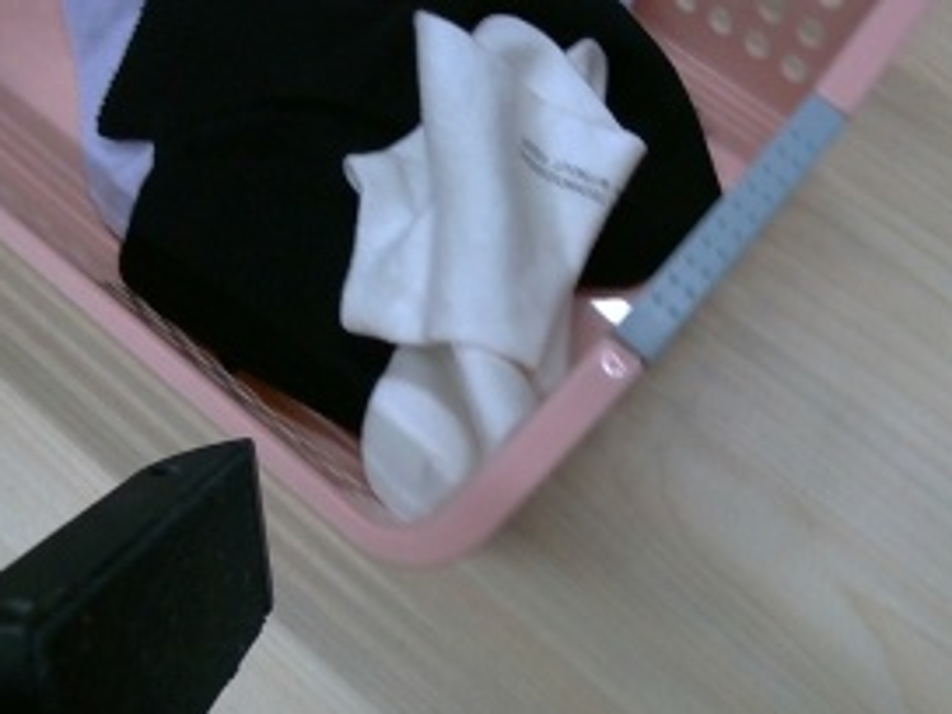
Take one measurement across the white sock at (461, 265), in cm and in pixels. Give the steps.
Physical size ≈ 6.5 cm
Opposite edges: (358, 228), (568, 304)
Size in the image = √((568 − 358)² + (304 − 228)²) = 223 px
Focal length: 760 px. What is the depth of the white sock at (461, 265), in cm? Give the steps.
Depth = focal length × physical size ÷ size in the image = 760 × 6.5 ÷ 223 = 22.2 cm
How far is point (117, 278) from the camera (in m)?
0.231
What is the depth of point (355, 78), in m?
0.236
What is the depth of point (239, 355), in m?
0.222
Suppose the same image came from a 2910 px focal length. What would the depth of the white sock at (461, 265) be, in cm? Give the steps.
Depth = focal length × physical size ÷ size in the image = 2910 × 6.5 ÷ 223 = 84.8 cm
